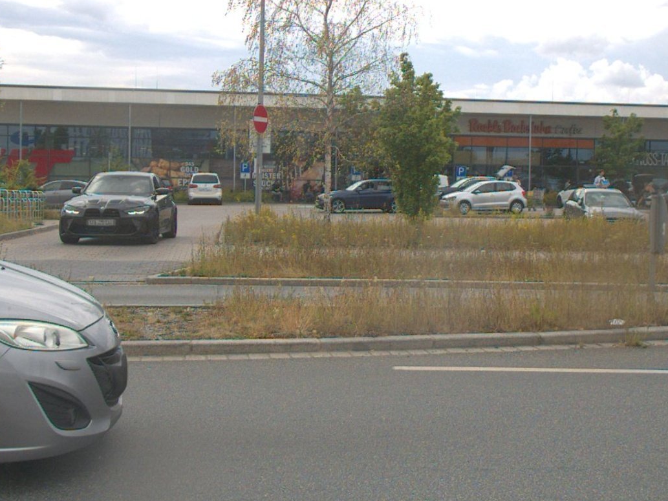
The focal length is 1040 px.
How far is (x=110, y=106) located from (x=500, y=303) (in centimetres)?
5954

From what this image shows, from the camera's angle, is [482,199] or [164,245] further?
[482,199]

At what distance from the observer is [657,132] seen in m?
73.8

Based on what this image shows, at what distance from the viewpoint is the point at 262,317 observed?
32.9ft

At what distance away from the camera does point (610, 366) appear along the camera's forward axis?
863 cm

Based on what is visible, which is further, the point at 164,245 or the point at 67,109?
the point at 67,109

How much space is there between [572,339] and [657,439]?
10.8ft

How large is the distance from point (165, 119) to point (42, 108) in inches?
307

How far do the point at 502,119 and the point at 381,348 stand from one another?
64.2 meters

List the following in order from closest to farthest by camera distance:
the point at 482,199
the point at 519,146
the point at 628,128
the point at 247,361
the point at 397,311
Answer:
1. the point at 247,361
2. the point at 397,311
3. the point at 482,199
4. the point at 628,128
5. the point at 519,146

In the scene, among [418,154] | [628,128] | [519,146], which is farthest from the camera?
[519,146]

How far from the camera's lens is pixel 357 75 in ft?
79.3

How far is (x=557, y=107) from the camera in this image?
6769 cm

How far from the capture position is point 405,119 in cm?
2911

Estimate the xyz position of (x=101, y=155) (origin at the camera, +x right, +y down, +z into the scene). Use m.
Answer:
(-15.00, -5.86, 67.12)

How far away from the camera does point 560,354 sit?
9.18 m

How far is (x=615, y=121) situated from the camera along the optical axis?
6677 centimetres

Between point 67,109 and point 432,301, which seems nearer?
point 432,301

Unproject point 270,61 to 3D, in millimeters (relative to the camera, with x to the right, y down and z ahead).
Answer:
(-1439, -4098, 23528)

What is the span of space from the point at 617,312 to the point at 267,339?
3559 mm

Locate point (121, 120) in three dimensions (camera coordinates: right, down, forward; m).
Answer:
(-13.73, -8.00, 67.16)

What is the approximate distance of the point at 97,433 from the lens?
6338mm

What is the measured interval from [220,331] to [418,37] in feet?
52.0
